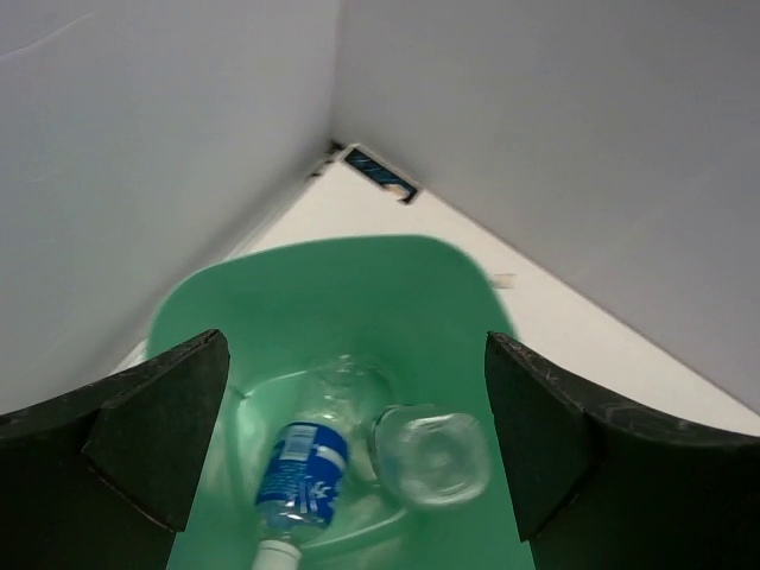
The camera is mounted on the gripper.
1. Tell me the gap between the fingertips and the bin @ <358, 286>. [millimeters] Roughly is fine.
196 mm away.
